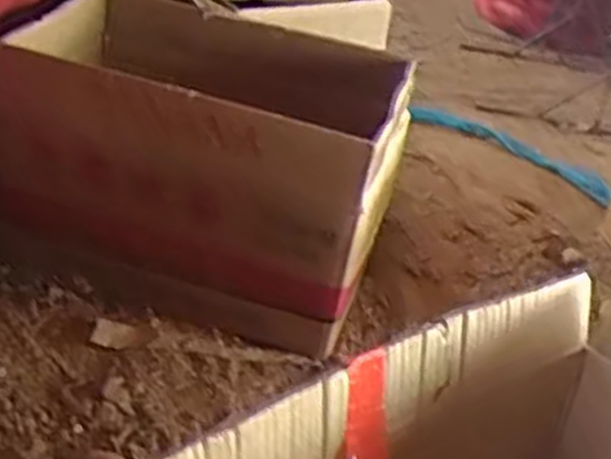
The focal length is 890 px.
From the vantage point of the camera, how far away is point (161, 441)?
85.2cm

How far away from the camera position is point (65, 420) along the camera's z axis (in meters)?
0.857

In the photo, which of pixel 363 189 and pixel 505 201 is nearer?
pixel 363 189

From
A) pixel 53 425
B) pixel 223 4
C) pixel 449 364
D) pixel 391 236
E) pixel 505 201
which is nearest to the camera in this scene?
pixel 449 364

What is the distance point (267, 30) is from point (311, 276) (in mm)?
364

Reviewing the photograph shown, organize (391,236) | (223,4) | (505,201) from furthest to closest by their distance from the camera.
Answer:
(505,201), (391,236), (223,4)

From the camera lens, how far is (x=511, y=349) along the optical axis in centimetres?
70.4

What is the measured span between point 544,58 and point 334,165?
1.442m

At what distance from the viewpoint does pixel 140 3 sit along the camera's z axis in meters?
1.125

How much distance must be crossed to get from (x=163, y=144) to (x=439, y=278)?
479 millimetres

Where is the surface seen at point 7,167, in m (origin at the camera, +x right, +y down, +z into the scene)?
(-0.340, -0.070, 1.015)

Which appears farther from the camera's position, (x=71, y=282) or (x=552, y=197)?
(x=552, y=197)

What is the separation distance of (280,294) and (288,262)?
4.3 cm

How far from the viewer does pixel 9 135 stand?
3.263ft

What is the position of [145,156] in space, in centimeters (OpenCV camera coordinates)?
(-17.0, -7.8, 94.5)

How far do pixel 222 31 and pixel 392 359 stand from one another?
67.4cm

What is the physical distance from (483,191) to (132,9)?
0.682m

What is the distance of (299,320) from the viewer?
3.296 ft

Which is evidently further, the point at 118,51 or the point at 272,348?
the point at 118,51

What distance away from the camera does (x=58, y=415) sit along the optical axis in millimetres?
861

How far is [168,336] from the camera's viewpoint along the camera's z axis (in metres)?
0.983

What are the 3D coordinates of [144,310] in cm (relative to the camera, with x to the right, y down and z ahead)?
(-18.2, 9.1, 100.2)

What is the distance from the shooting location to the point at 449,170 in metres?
1.523
